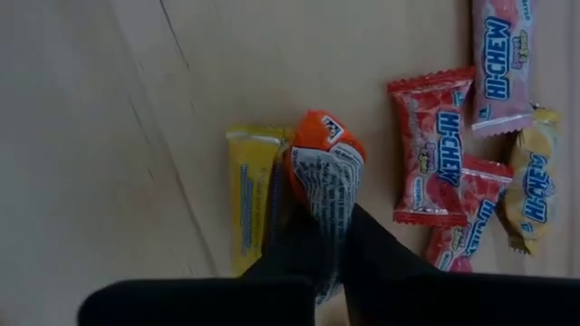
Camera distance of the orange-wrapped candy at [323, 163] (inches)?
3.3 in from the camera.

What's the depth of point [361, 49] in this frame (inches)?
Roughly 4.1 in.

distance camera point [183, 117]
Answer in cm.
I'd say 9.8 cm.

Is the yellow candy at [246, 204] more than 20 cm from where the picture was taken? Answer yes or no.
No

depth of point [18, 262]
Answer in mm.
Approximately 101 mm.

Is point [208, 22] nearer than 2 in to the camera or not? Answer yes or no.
No

